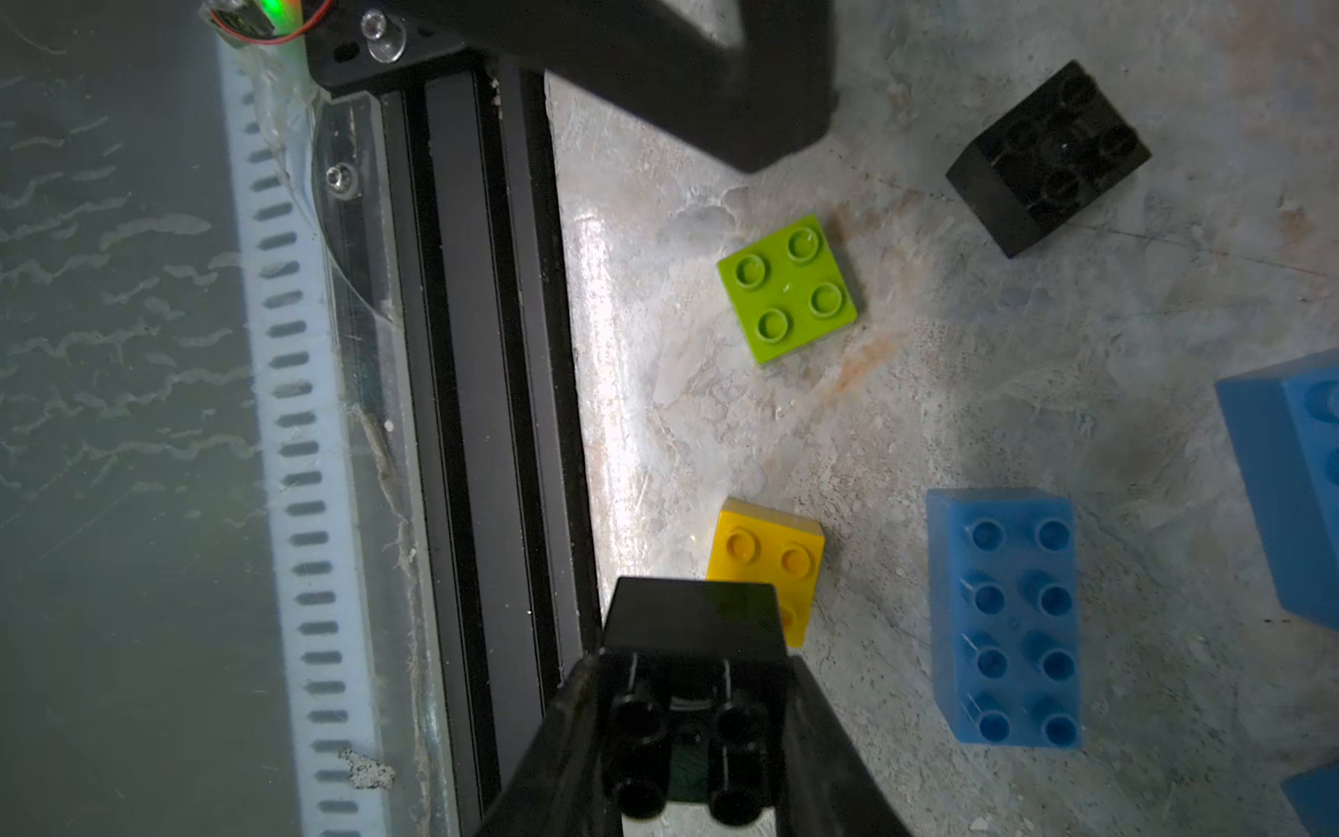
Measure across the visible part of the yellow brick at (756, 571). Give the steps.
Physical span ≈ 3.2 cm
Edges: (710, 561), (816, 585)
Span in the image = √((816 − 710)² + (585 − 561)²) = 109 px
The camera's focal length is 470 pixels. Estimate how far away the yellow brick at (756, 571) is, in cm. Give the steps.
Distance from the camera = focal length × physical span ÷ span in the image = 470 × 3.2 ÷ 109 = 13.8 cm
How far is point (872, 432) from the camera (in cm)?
15.0
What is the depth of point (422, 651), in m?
0.178
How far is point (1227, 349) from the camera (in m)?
0.132
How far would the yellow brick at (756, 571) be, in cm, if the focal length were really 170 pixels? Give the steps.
Distance from the camera = focal length × physical span ÷ span in the image = 170 × 3.2 ÷ 109 = 5.0 cm
